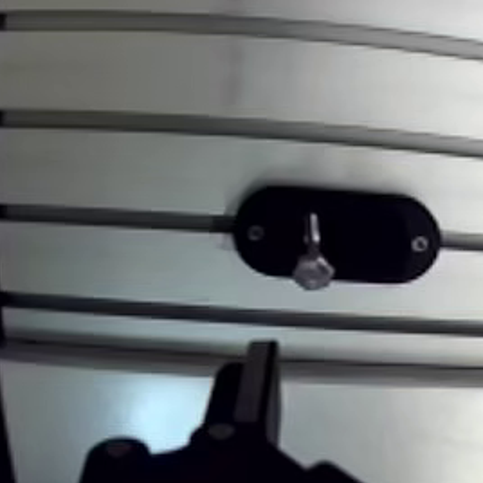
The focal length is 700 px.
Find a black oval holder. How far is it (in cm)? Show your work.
Location: (381, 233)
Opposite edges: (235, 228), (440, 242)
Apparent size = sqrt((440 - 235)**2 + (242 - 228)**2) = 205 px
Actual size ~ 10.3 cm
Distance from the camera = focal length * actual size / apparent size = 700 * 10.3 / 205 = 35.2 cm
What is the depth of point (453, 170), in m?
0.345
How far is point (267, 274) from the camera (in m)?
0.345
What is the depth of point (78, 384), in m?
0.361
